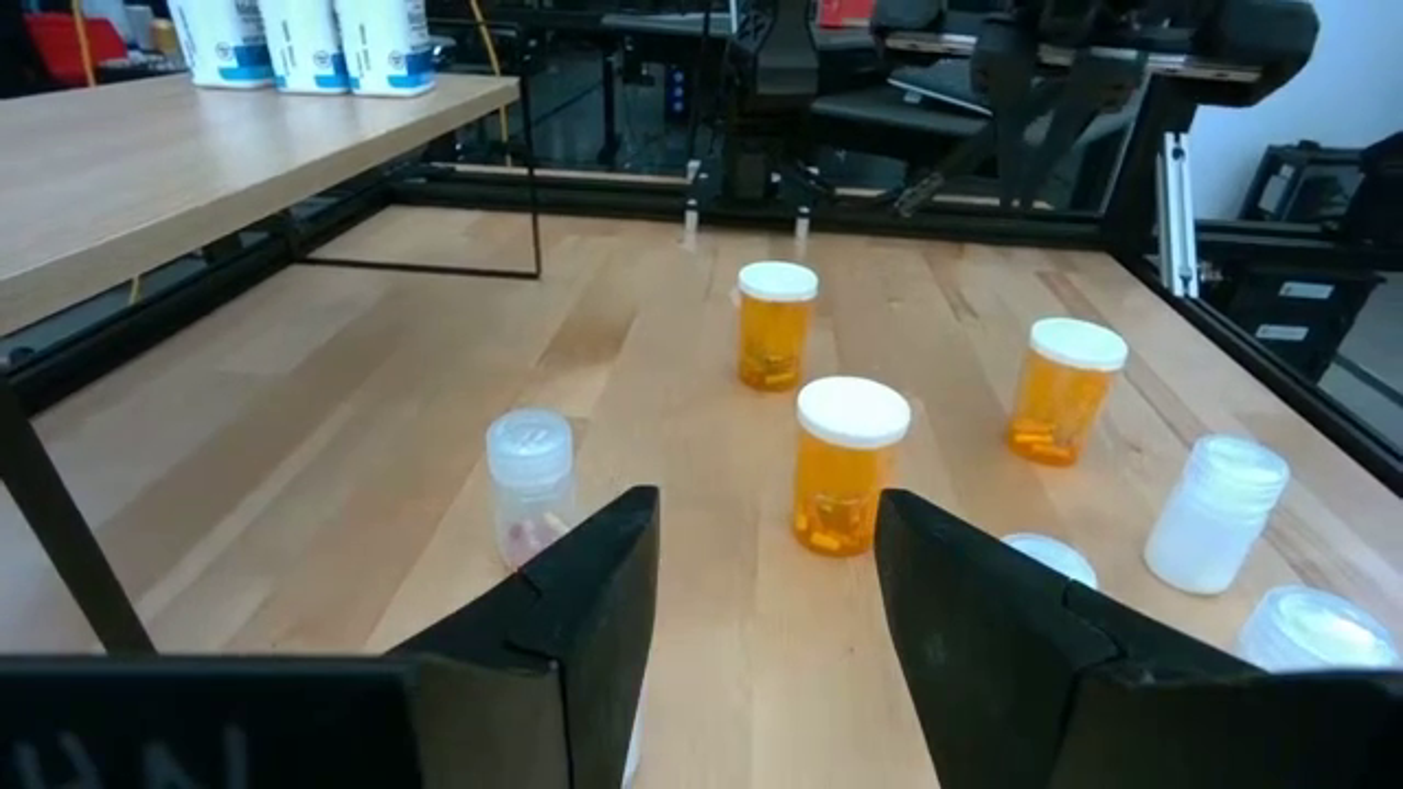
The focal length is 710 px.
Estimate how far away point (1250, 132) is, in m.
3.056
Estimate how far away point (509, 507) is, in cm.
27.5
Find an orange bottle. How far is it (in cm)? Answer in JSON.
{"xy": [845, 463], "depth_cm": 28.3}
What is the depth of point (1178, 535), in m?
0.293
